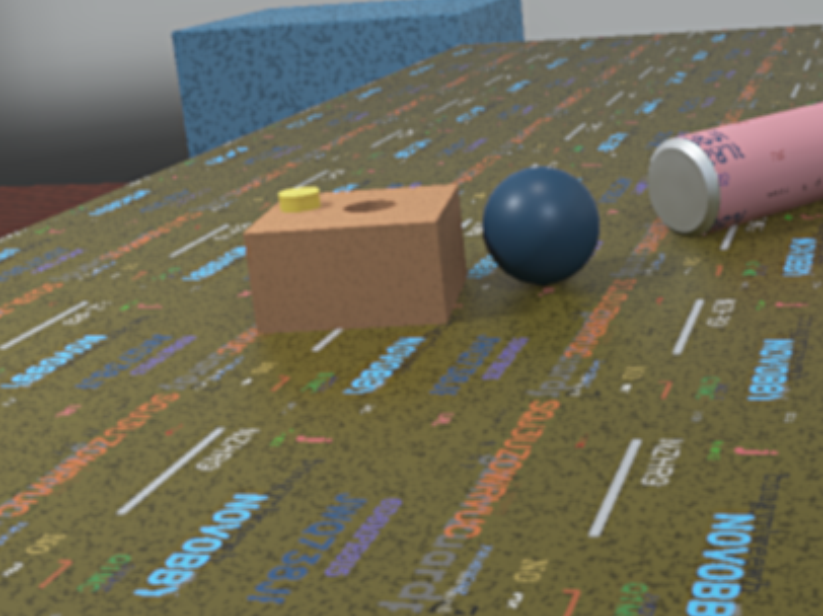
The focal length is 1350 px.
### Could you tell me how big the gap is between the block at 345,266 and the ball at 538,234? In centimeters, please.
1.3cm

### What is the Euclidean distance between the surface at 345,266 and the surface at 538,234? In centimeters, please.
8.9cm

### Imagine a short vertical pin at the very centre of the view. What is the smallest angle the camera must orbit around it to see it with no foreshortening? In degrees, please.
17 deg

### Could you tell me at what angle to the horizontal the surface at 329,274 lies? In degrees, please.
90 deg

